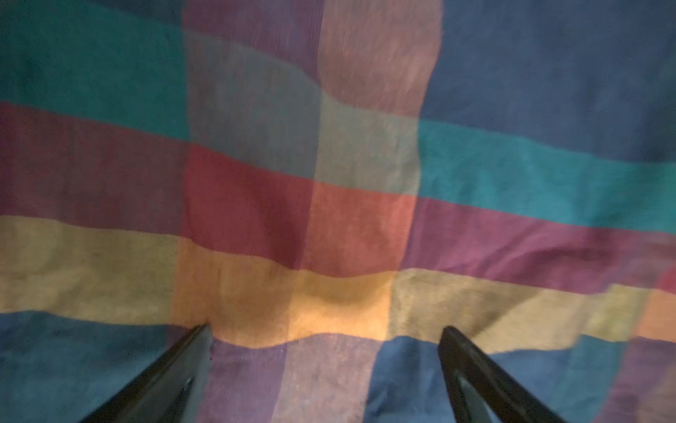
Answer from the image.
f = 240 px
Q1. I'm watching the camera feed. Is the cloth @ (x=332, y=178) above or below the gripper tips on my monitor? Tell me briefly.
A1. The cloth @ (x=332, y=178) appears above the gripper tips in the camera image.

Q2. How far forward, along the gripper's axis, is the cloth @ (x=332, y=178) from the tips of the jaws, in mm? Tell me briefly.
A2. To be level with the cloth @ (x=332, y=178), the gripper must still advance 38 millimeters.

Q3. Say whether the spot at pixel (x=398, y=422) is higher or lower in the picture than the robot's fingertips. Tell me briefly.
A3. In the picture, the spot at pixel (x=398, y=422) appears lower than the robot's fingertips.

